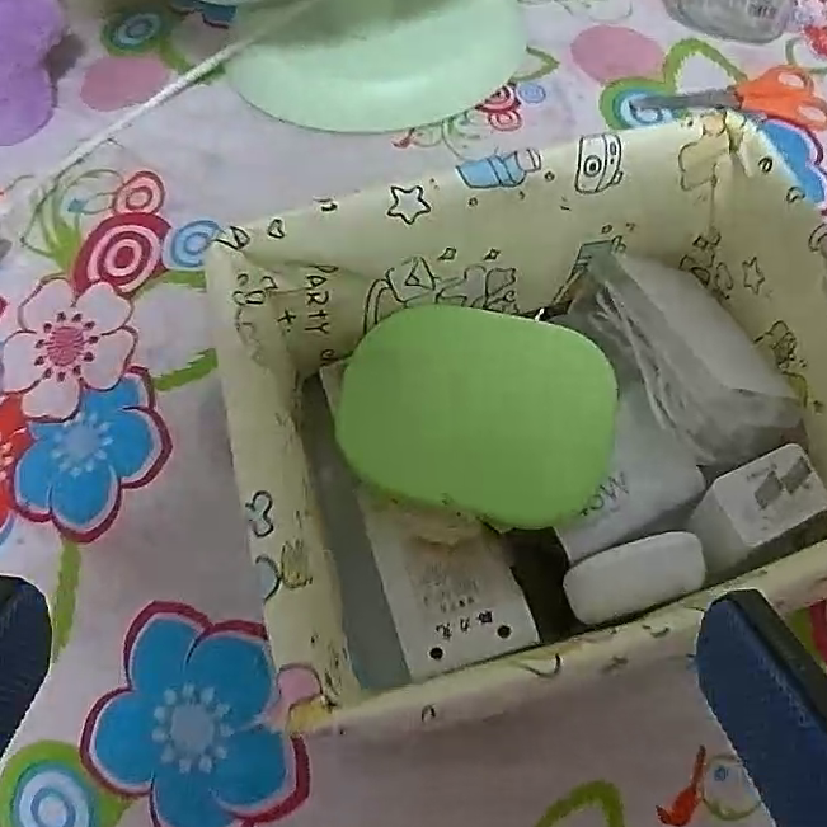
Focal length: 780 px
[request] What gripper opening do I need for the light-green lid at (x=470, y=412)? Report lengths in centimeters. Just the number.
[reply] 9.3
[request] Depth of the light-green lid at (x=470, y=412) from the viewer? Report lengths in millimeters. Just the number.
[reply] 256
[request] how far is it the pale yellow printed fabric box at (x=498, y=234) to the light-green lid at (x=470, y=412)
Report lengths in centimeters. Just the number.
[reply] 6.3
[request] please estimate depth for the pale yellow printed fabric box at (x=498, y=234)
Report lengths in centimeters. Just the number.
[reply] 26.7
